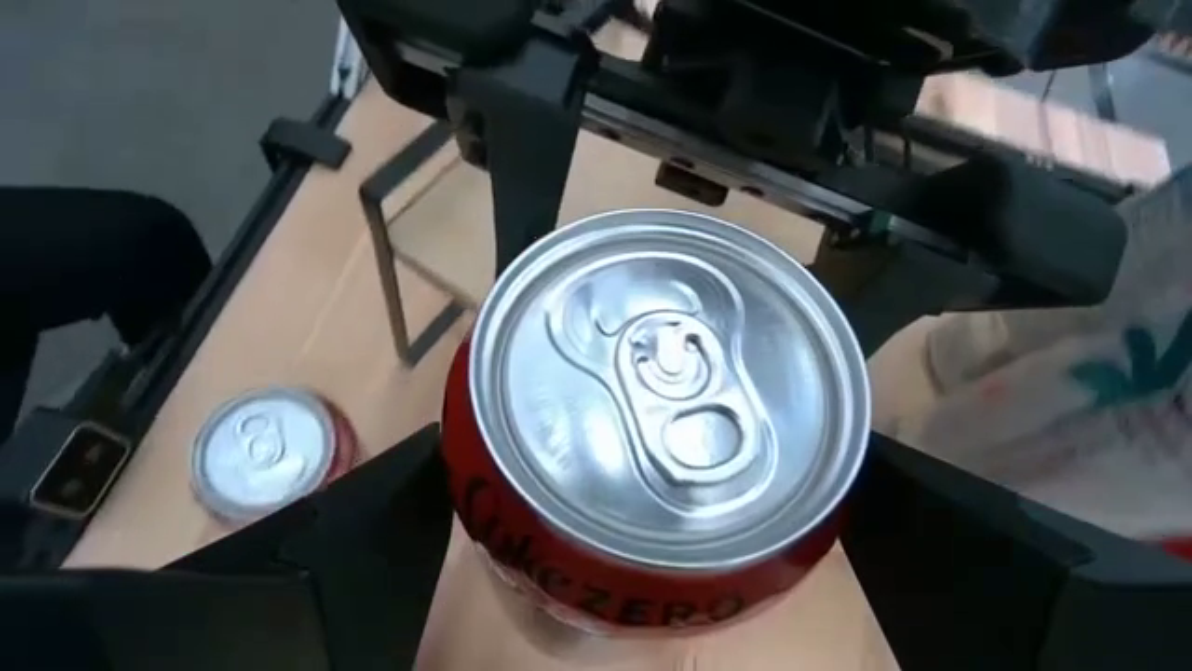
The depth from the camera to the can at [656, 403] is 83 millimetres.
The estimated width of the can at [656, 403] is 61 millimetres.
